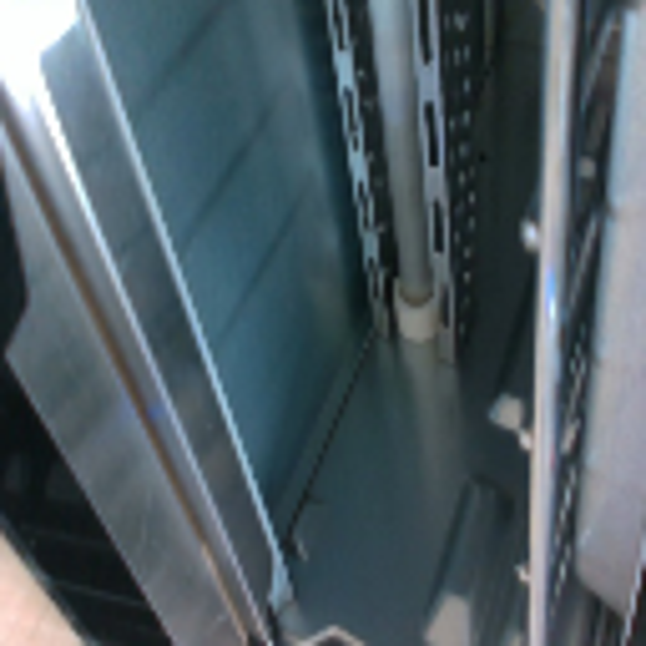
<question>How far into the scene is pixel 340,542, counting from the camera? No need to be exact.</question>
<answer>0.18 metres</answer>
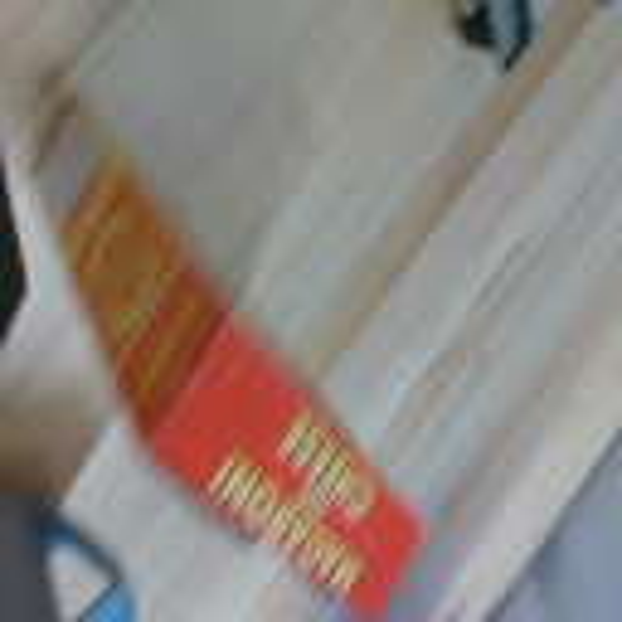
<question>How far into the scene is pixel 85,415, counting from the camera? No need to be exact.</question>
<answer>0.31 metres</answer>
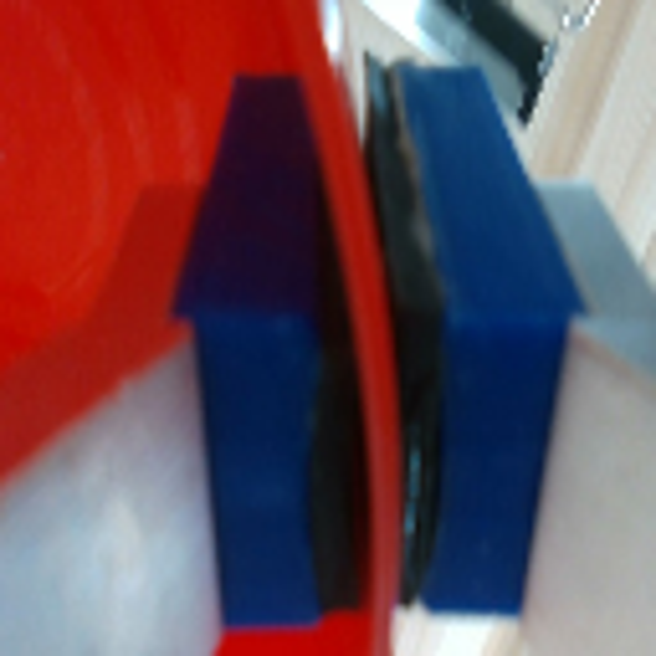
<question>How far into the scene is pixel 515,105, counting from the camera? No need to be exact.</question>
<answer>0.33 metres</answer>
